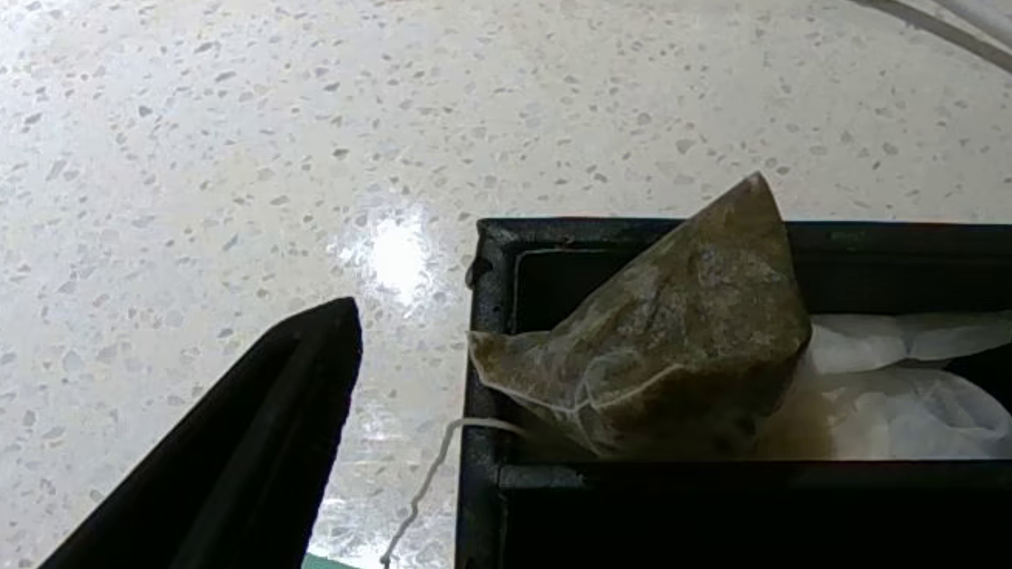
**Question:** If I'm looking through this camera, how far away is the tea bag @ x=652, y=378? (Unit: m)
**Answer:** 0.128 metres

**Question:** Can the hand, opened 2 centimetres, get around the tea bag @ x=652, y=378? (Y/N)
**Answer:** N

